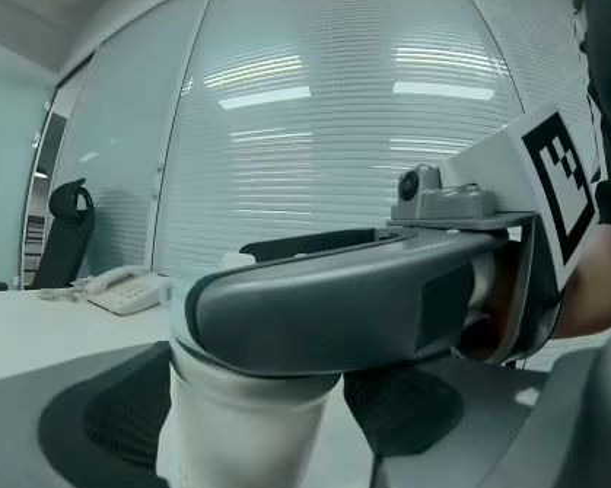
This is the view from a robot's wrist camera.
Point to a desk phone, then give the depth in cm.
(121, 289), 42.1 centimetres
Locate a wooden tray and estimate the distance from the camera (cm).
The camera can't see the wooden tray from here.
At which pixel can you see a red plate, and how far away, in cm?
This image doesn't seem to have a red plate in it.
